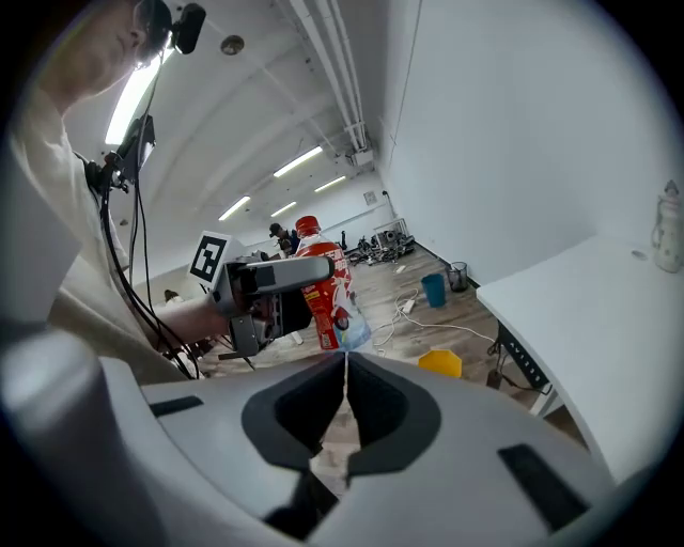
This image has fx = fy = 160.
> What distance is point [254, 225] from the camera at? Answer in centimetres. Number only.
534.4
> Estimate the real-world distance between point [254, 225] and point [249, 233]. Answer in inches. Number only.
14.4
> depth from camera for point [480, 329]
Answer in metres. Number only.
1.032
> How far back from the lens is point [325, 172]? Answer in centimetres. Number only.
512.3
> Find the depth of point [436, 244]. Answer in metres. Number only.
2.466
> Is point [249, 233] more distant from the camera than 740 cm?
no
